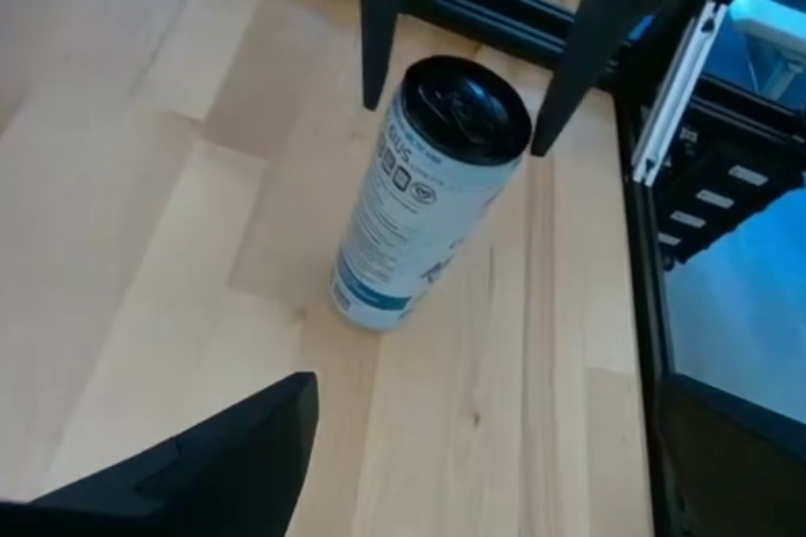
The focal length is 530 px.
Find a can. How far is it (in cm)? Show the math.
Pixel: (429, 189)
Edge pixels: (368, 167), (475, 225)
Apparent size = √((475 − 368)² + (225 − 167)²) = 122 px
Physical size ≈ 5.2 cm
Distance = focal length × physical size ÷ apparent size = 530 × 5.2 ÷ 122 = 22.6 cm
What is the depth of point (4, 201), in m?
0.283
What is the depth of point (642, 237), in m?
0.440
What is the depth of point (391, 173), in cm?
21.6
